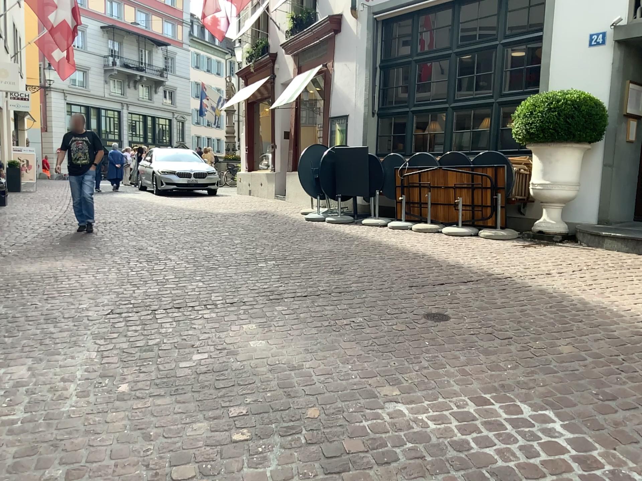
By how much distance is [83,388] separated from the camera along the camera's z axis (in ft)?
9.02

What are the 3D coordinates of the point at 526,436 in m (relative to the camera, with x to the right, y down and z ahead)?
(0.88, 0.82, 2.24)

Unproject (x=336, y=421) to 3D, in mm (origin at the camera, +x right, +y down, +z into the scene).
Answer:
(91, 807, 2389)

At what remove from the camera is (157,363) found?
3.05 m

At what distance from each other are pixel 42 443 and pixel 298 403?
44.0 inches

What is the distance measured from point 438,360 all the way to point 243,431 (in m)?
1.21

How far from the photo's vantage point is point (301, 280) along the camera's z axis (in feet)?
15.5

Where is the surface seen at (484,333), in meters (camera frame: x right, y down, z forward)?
(1.06, 0.58, 3.37)

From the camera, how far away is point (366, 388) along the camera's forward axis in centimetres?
269

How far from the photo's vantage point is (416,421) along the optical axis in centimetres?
237

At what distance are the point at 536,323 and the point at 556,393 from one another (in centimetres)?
100

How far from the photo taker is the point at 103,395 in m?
2.67

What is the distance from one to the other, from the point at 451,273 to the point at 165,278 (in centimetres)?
263

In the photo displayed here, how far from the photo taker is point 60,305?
412 centimetres

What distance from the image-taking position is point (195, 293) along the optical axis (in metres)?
4.43

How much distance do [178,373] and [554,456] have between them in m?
1.88

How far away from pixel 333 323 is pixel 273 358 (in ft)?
2.20

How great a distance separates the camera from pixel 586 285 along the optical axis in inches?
173
